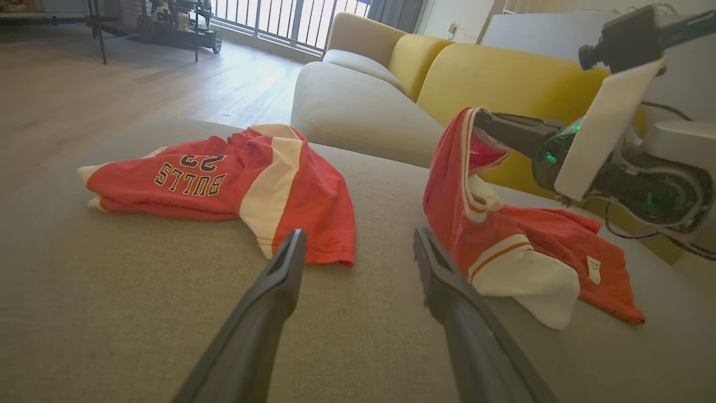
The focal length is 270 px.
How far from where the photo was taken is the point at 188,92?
5.033 feet

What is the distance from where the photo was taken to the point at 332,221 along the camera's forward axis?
28.3cm

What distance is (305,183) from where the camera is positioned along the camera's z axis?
0.927 feet

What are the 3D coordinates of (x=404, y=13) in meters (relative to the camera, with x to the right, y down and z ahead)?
(0.536, -2.342, 3.146)

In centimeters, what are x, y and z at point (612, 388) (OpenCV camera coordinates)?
(24.7, 16.9, 25.0)

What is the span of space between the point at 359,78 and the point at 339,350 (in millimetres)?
1384

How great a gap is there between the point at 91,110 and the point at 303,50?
2864mm

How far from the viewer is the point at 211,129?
44.3cm

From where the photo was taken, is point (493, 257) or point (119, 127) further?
point (119, 127)

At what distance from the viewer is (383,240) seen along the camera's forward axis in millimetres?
305

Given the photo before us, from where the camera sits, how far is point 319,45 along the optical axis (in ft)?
11.479

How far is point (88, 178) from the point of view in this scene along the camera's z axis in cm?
23.4

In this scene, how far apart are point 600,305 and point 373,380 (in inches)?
12.02

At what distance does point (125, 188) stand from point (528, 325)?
400 millimetres

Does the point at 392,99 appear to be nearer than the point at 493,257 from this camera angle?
No

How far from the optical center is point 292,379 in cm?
18.3

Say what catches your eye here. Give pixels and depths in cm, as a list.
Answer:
- garment [503, 240]: 26.7 cm

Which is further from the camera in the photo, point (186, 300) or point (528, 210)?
point (528, 210)
